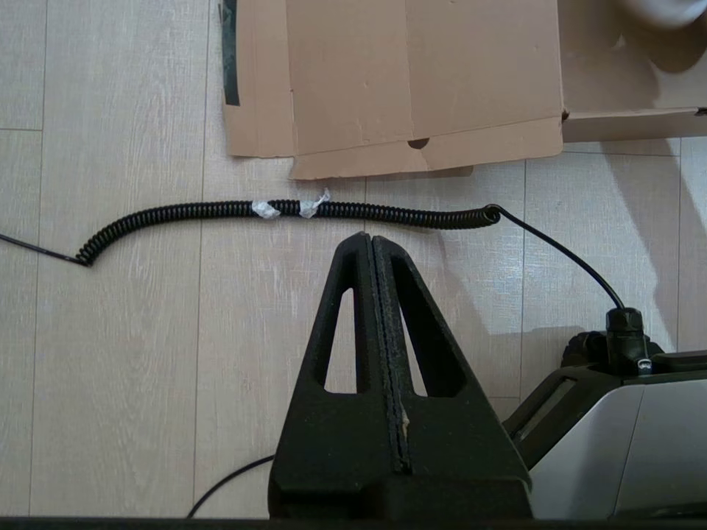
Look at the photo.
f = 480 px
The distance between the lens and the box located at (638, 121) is 0.539 meters.
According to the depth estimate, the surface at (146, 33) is 0.602 meters from the camera.
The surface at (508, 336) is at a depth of 0.626 meters.
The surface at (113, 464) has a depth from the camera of 0.595 meters.
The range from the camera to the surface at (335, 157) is 0.593 meters.
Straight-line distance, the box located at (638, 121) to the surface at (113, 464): 0.748 meters.
